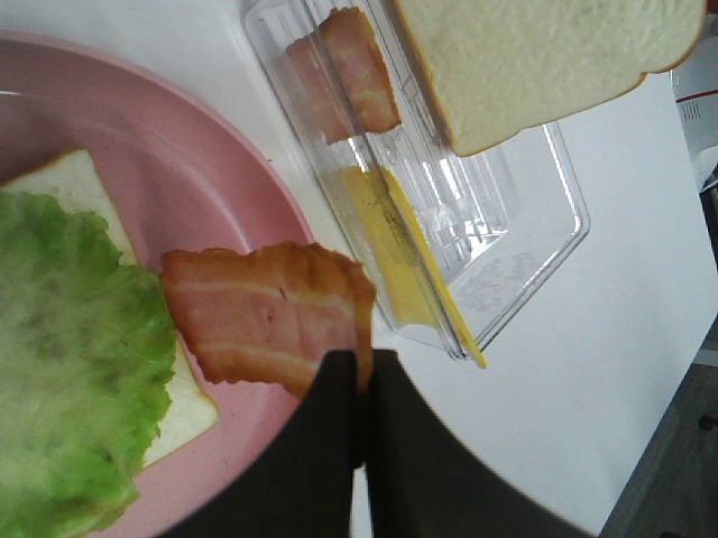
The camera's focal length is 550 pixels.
* **the spot at pixel (555,209) depth from viewpoint:** 333 mm.
* **direct distance the spot at pixel (148,416)–the spot at pixel (39,378):** 36 mm.
* **nearer to lens (the spot at pixel (697,379) / the spot at pixel (148,416)):** The spot at pixel (148,416).
* **sensor-to-spot at pixel (618,64) distance:** 260 mm.
* **3D dist the spot at pixel (679,129) to the spot at pixel (555,209):** 277 mm.
* **the spot at pixel (402,352) range from camera:** 298 mm.
